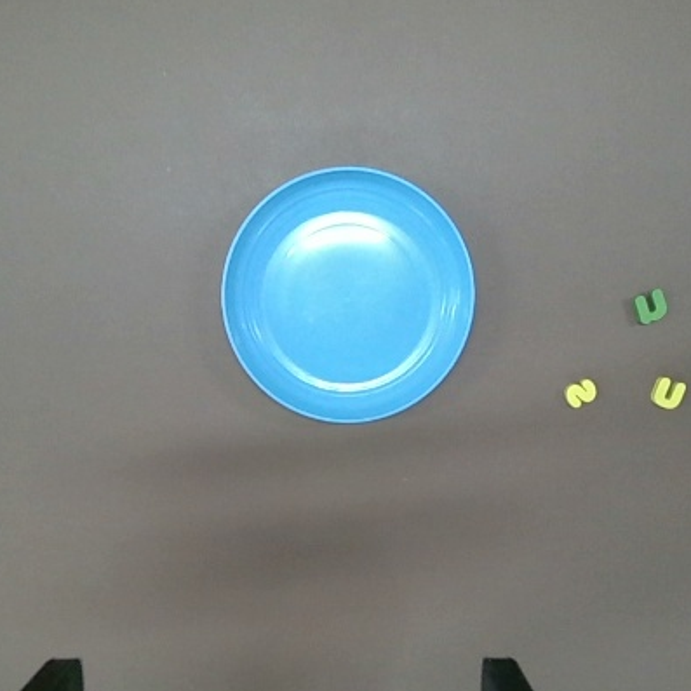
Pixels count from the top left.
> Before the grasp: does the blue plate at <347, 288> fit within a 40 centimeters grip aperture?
Yes
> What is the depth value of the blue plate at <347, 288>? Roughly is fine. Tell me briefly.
The depth of the blue plate at <347, 288> is 54 centimeters.
